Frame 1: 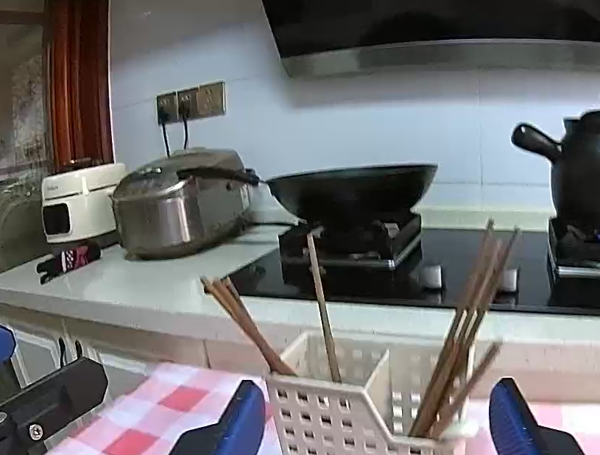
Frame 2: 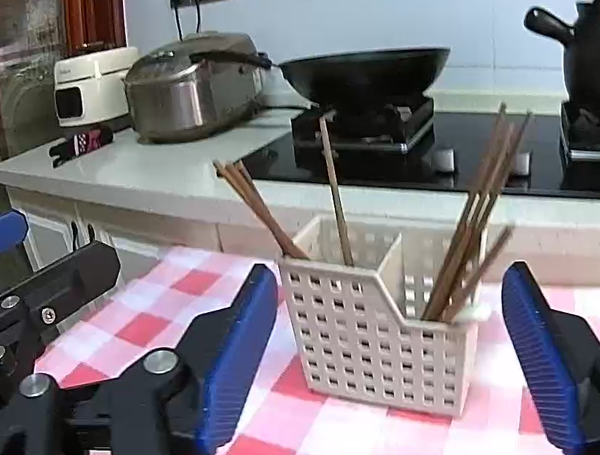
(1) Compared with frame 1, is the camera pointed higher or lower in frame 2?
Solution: lower
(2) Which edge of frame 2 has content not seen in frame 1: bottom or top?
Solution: bottom
